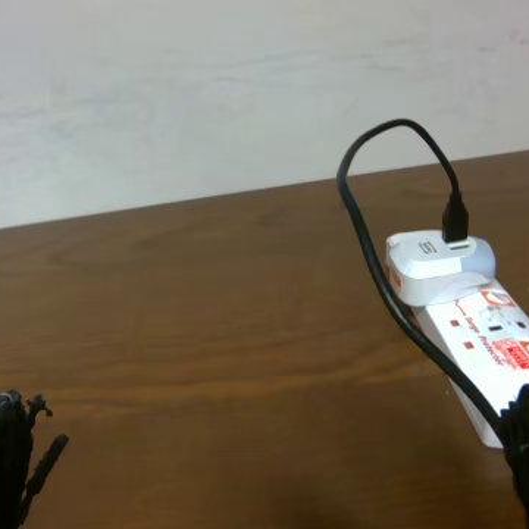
**Question:** Relative to my gripper, is the white adapter at (438,271) on the left or the right?
1: left 2: right
**Answer:** 2

**Question:** How far forward along the gripper's pointing direction does the white adapter at (438,271) sit relative to the gripper's fingertips?
1: 0.223 metres 2: 0.406 metres
**Answer:** 1

